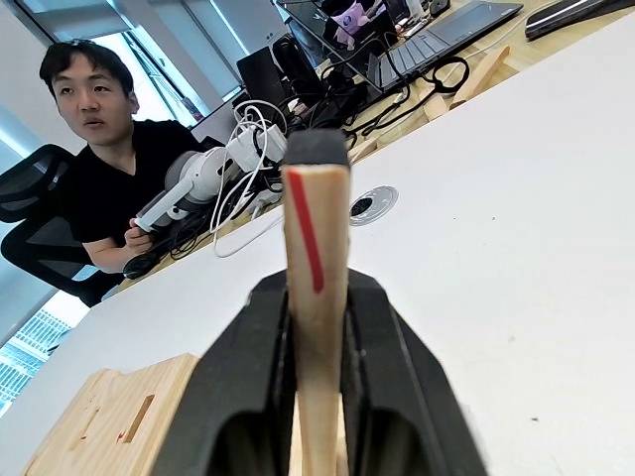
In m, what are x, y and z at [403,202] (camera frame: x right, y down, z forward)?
(0.078, -0.048, 0.273)

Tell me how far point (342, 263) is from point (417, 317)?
0.432 ft

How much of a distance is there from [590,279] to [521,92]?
0.23 m

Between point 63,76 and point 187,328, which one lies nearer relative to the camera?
point 187,328

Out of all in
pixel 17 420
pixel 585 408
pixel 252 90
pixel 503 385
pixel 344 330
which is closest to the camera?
pixel 344 330

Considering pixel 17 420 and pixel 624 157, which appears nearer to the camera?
pixel 624 157

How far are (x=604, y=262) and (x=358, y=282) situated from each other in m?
0.14

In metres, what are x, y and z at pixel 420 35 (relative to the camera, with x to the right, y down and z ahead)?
(0.253, -0.543, 0.742)

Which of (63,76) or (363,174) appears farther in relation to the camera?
(63,76)

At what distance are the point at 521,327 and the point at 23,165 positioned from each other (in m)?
1.53

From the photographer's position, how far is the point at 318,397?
81 mm

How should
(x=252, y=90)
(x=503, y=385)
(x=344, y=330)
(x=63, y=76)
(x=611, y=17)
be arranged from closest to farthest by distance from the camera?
(x=344, y=330) < (x=503, y=385) < (x=611, y=17) < (x=63, y=76) < (x=252, y=90)

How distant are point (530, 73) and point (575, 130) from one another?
0.13 meters

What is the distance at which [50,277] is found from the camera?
3.686ft

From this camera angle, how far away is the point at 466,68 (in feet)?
1.28

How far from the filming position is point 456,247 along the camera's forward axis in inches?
7.90

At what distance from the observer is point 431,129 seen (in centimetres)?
34.3

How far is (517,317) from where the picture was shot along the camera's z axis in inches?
5.80

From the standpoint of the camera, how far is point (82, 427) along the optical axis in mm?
274

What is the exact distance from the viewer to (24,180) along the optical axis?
1.06 meters

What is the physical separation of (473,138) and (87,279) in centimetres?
138.6

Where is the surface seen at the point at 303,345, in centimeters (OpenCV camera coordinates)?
(-0.3, 2.2, 7.3)

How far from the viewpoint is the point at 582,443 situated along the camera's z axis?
104 millimetres
